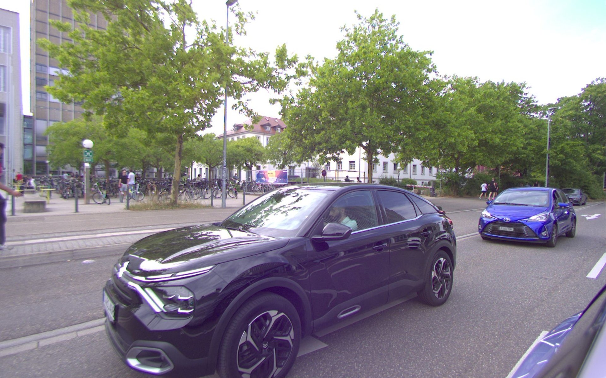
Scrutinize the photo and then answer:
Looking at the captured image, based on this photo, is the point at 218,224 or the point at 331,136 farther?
the point at 331,136

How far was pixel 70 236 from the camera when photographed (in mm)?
6745

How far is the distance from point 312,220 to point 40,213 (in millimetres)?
10374

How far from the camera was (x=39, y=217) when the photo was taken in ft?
29.3

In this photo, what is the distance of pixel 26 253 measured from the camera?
5383 mm

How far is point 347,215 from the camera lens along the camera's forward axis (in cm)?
366

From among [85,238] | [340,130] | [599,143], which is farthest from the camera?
[599,143]

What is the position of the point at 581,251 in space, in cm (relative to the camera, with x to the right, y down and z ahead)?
(643, 144, 712)

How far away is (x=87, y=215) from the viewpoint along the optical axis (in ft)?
31.8

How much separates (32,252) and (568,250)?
35.9ft

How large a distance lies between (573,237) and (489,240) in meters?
2.78

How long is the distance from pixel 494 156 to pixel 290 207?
2879 centimetres

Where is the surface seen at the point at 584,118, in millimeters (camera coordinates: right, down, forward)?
(37603, -8500, 41266)

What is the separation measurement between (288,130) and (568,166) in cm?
3005

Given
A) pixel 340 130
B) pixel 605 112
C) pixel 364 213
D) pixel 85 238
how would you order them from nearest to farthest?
pixel 364 213 → pixel 85 238 → pixel 340 130 → pixel 605 112

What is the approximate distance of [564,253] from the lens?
6.94 metres

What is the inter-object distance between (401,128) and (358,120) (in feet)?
17.8

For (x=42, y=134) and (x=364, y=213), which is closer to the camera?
(x=364, y=213)

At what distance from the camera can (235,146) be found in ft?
117

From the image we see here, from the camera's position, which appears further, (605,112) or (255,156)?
(605,112)

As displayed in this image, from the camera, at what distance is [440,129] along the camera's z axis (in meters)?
21.0

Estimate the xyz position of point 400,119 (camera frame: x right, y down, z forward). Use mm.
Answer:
(5848, -3648, 18004)

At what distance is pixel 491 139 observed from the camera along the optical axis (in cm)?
2560
